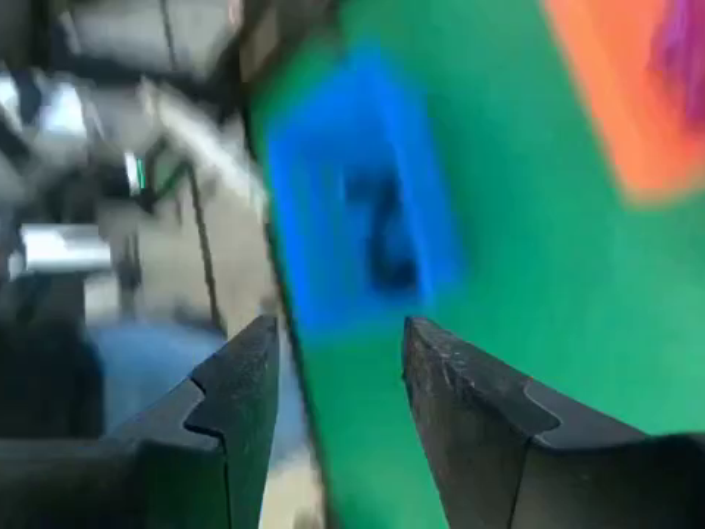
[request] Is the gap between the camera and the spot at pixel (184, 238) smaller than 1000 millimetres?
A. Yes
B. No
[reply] B
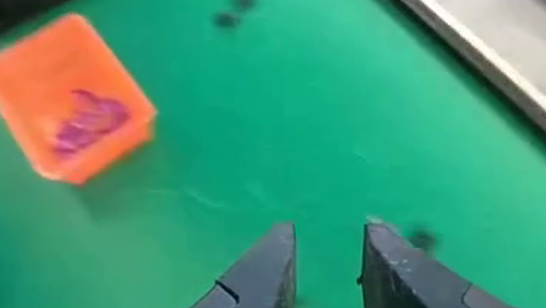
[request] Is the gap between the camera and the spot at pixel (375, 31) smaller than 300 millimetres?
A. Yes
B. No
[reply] B
